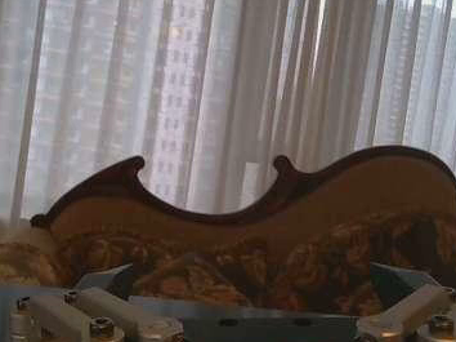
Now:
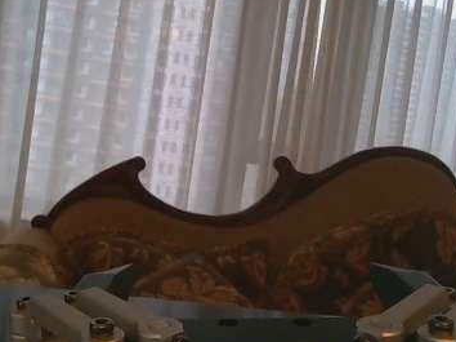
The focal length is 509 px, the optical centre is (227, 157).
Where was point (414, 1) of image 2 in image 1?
[413, 0]
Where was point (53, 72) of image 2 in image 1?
[52, 71]
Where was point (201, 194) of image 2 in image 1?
[201, 193]
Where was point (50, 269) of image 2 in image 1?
[50, 268]
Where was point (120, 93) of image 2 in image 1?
[119, 92]
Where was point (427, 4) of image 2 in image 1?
[426, 3]
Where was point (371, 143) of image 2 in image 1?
[370, 142]
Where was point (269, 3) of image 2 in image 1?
[269, 2]
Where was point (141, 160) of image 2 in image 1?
[140, 159]
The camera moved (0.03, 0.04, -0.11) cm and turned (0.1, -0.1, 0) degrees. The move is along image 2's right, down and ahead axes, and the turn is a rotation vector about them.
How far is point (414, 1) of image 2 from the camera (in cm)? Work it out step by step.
Match in image 1: (413, 0)
Lens distortion: small
Without the rotation = (413, 0) rotated by (-0.1, 0.1, 0) degrees = (414, 1)
Shift in x = 414 - 414 = 0 px, too small to triangulate
Depth ≈ 265.0 cm
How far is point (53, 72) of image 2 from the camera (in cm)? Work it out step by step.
Match in image 1: (52, 71)
Lens distortion: small
Without the rotation = (52, 71) rotated by (-0.1, 0.1, 0) degrees = (53, 72)
Shift in x = 53 - 53 = 0 px, too small to triangulate
Depth ≈ 236.5 cm
